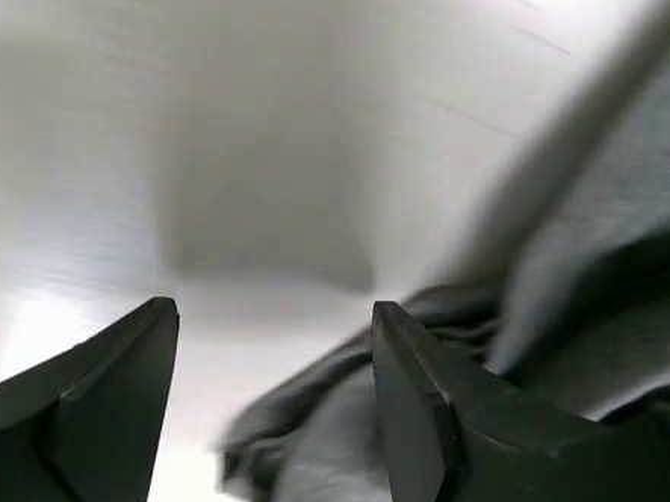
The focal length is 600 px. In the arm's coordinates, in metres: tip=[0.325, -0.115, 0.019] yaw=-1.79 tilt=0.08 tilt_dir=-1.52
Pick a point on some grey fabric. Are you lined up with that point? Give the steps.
Grey fabric: pixel (625, 294)
Going straight down, the gripper lands at: (270, 295)
Gap right in the image ≈ 0.078 m
Gap up in the image ≈ 0.019 m
Image right, in the arm's axes = (cos(yaw), sin(yaw)) = (cos(-1.79), sin(-1.79)) = (-0.217, -0.976)
Image up, in the arm's axes = (-sin(yaw), cos(yaw)) = (0.976, -0.217)
Move = gap right × image right + gap up × image up = 0.078 × (-0.217, -0.976) + 0.019 × (0.976, -0.217) = (0.002, -0.080) m
New position = tip + move = (0.325, -0.115) + (0.002, -0.080) = (0.327, -0.195) m
Distance to move = √(0.002² + (-0.080)²) = 0.080 m
Lined up (within 0.02 m)? 0.080 ≥ 0.02, so no
